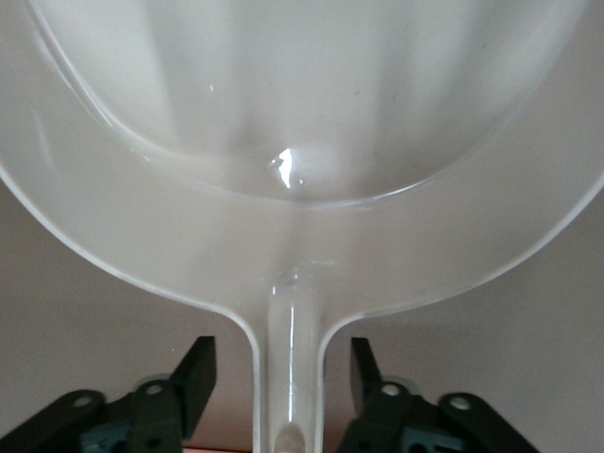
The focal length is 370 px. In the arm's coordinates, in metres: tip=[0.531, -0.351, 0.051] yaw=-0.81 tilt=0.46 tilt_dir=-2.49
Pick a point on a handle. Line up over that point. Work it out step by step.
Handle: at (289, 377)
Where the gripper would land: (282, 368)
Error right in the picture: about 0.005 m
Error up in the picture: about 0.016 m (as if seen from straight overhead; perspective puts the point's pixel below the landing spot)
Picture right, in the arm's axes = (cos(yaw), sin(yaw)) = (cos(-0.81), sin(-0.81)) = (0.689, -0.724)
Picture up, in the arm's axes = (-sin(yaw), cos(yaw)) = (0.724, 0.689)
Move = error right * picture right + error up * picture up = 0.005 * (0.689, -0.724) + 0.016 * (0.724, 0.689) = (0.015, 0.007) m
New position = tip + move = (0.531, -0.351) + (0.015, 0.007) = (0.546, -0.344) m
Length of the move = sqrt(0.015^2 + 0.007^2) = 0.017 m
Lined up to begin with (within 0.02 m)? 0.017 < 0.02, so yes
